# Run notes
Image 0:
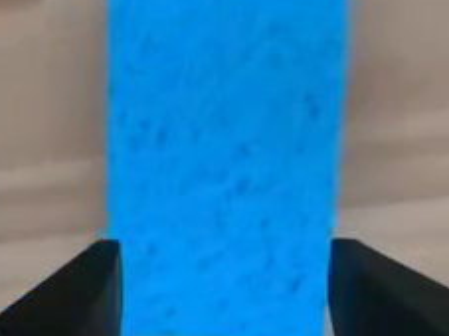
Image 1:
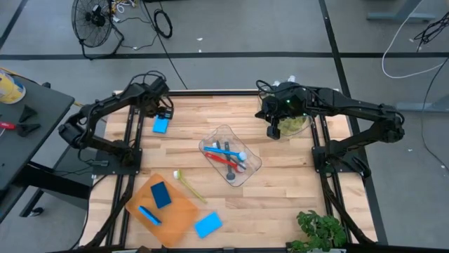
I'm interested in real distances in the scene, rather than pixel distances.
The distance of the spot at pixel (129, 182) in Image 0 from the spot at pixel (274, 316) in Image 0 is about 56 mm.
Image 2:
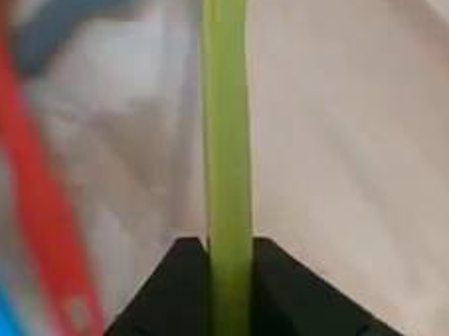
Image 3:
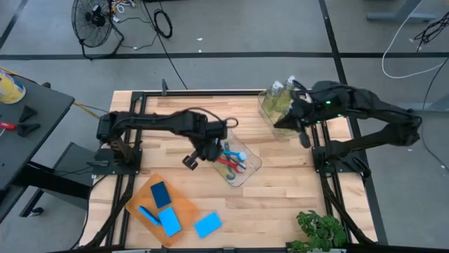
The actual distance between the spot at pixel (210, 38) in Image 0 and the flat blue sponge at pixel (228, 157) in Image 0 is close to 32 mm.
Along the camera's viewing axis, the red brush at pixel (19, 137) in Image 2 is 234 mm out.
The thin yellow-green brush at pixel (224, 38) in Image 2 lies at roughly 97 mm from the camera.
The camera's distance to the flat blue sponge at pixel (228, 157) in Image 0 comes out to 173 mm.
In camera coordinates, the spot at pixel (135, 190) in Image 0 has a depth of 173 mm.
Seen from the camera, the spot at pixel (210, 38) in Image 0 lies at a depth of 166 mm.
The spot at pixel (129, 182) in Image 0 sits 173 mm from the camera.
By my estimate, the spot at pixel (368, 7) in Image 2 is 269 mm from the camera.
